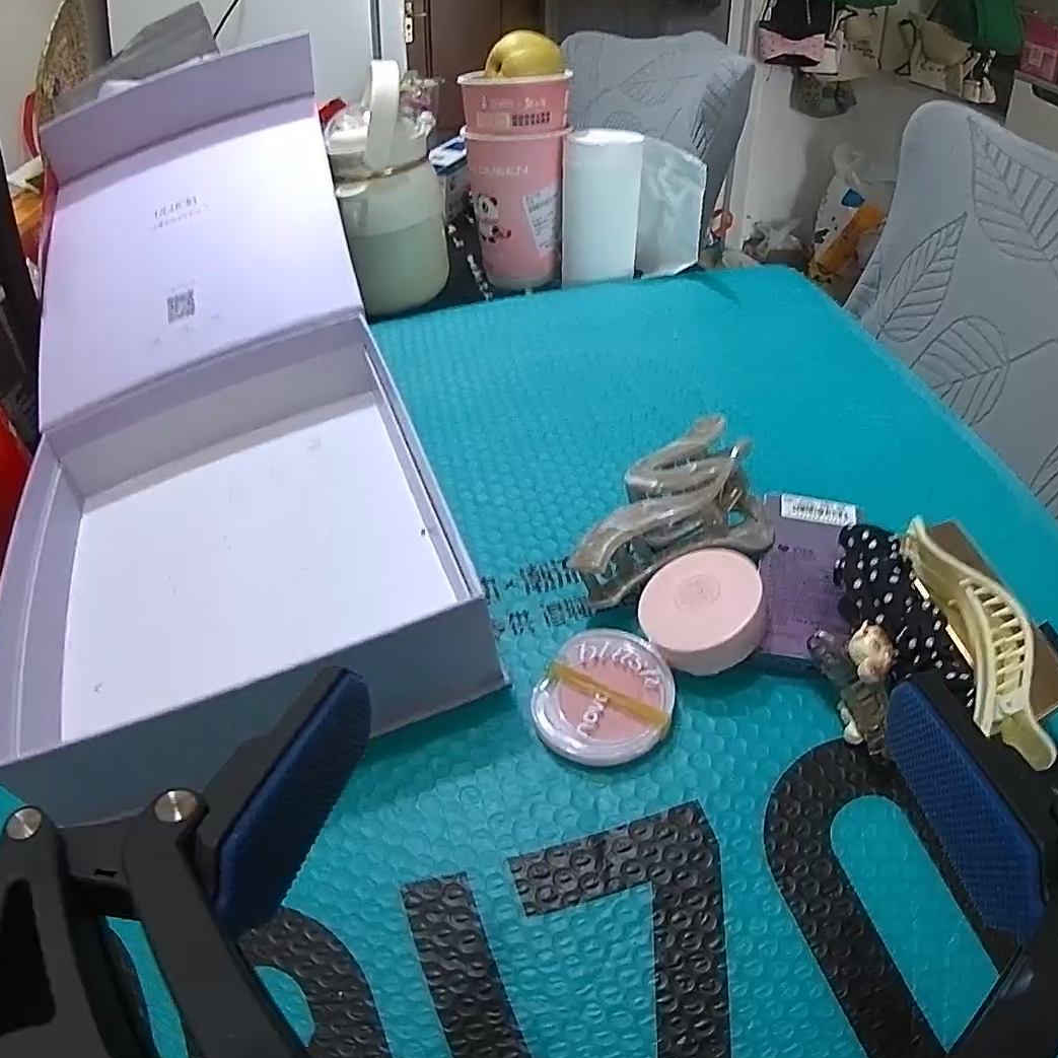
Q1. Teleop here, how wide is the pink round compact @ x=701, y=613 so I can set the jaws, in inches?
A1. 1.9in wide.

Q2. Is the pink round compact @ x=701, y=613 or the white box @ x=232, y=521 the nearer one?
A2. That's the pink round compact.

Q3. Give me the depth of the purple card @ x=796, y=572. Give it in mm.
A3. Depth: 261mm.

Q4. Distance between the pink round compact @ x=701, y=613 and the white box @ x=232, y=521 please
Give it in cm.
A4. About 24.2cm apart.

